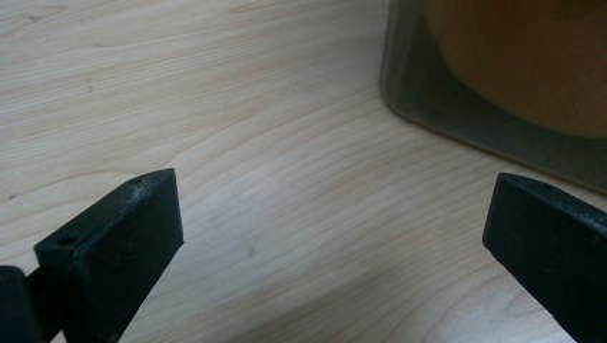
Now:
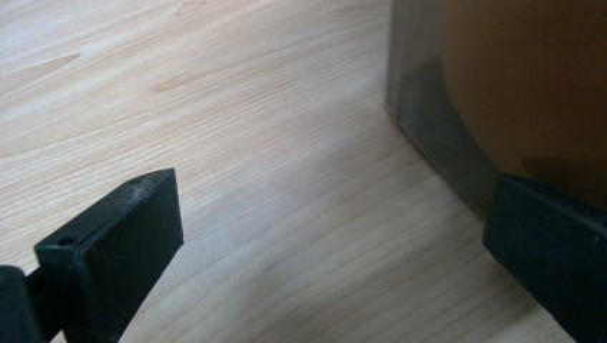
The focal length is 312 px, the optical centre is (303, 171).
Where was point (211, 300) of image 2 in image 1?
[278, 149]
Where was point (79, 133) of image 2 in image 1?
[169, 35]
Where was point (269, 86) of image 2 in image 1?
[326, 16]
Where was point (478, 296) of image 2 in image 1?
[483, 160]
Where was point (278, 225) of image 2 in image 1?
[331, 105]
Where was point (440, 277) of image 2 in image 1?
[455, 147]
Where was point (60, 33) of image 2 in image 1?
out of view
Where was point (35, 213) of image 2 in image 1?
[135, 85]
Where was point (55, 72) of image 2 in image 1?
out of view
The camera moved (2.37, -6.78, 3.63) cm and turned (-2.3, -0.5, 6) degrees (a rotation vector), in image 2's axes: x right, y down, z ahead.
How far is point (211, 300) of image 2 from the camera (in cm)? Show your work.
Same point in image 1: (278, 149)
Lens distortion: small
Without the rotation = (278, 149) rotated by (2.3, 0.5, -6) degrees = (278, 139)
Parallax in y = 139 - 300 = -161 px
Pixels from centre = 139 - 171 = -32 px
Depth = (focal length × move down - pixels from centre × move ahead) / parallax = (312 × (-6.78) - (-32) × 3.63) / (-161) = (-2115.36 - (-116.16)) / (-161) = -1999.2 / (-161) = 12.4 cm
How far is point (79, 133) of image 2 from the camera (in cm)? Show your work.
Same point in image 1: (169, 35)
Lens distortion: small
Without the rotation = (169, 35) rotated by (2.3, 0.5, -6) degrees = (156, 35)
Parallax in y = 35 - 133 = -98 px
Pixels from centre = 35 - 171 = -136 px
Depth = (focal length × move down - pixels from centre × move ahead) / parallax = (312 × (-6.78) - (-136) × 3.63) / (-98) = (-2115.36 - (-493.68)) / (-98) = -1621.68 / (-98) = 16.5 cm
